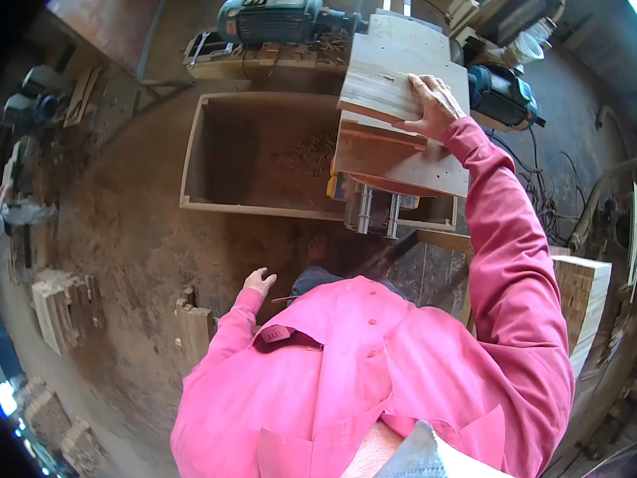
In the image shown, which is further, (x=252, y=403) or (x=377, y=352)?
(x=377, y=352)

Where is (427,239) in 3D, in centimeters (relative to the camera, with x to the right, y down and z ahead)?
(71.6, 0.1, 151.5)

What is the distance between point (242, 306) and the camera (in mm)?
584

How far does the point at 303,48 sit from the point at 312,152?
2.008 feet

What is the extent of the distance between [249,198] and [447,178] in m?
1.028

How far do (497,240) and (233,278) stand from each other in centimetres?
155.2

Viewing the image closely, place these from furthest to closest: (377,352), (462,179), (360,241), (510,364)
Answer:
(360,241) → (462,179) → (377,352) → (510,364)

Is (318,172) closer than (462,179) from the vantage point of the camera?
No

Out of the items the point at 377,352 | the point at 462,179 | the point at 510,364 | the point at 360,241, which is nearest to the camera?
the point at 510,364

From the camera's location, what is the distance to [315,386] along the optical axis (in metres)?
0.223

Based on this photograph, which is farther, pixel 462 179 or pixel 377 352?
pixel 462 179

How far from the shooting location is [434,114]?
0.382 metres

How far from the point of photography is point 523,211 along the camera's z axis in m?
0.275

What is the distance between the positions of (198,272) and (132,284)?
0.672 metres

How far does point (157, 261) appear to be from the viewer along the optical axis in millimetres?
1473

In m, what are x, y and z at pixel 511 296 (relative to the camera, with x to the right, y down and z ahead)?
(0.244, 0.074, 0.236)

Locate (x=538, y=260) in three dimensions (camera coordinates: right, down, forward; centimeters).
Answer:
(30.5, 3.0, 23.9)

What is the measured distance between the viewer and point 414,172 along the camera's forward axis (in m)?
0.519

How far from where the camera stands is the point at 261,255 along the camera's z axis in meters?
1.556

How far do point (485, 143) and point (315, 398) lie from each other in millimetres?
476

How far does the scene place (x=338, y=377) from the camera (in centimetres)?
23.5

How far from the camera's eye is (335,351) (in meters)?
0.275

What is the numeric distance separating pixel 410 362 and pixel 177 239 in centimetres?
165.3
